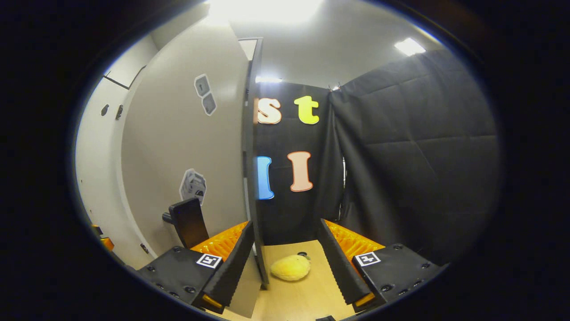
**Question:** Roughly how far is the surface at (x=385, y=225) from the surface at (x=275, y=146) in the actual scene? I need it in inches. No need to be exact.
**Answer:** around 35 inches

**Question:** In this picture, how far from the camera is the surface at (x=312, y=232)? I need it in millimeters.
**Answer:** around 1016 millimeters

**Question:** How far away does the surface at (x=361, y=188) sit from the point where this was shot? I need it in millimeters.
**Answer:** around 795 millimeters

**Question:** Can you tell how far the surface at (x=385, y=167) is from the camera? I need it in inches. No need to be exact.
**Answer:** around 24 inches

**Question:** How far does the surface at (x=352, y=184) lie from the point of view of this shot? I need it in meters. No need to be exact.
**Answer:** around 0.90 meters

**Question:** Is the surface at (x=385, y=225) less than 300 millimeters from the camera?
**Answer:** no

